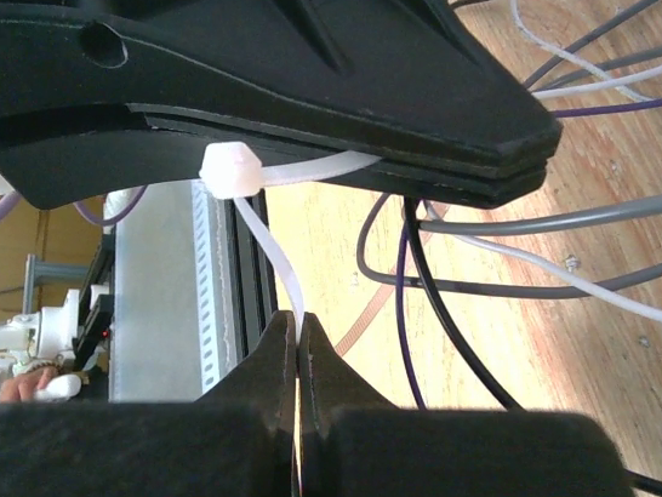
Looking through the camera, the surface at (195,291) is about 422 millimetres away.
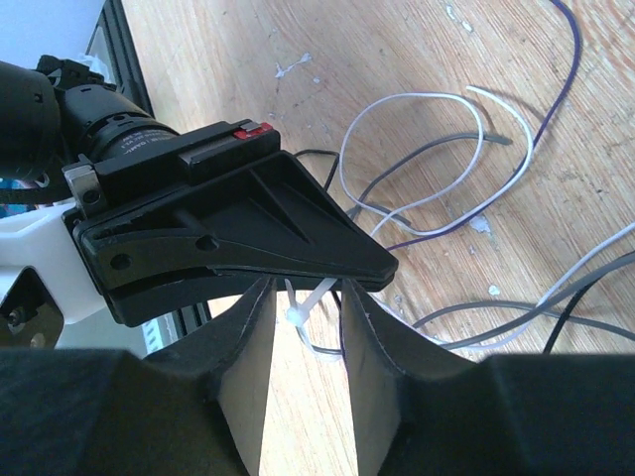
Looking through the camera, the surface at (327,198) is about 185 millimetres away.
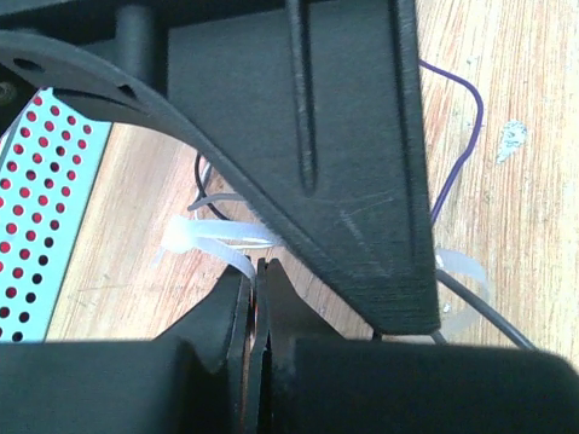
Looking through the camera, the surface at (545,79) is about 186 millimetres away.
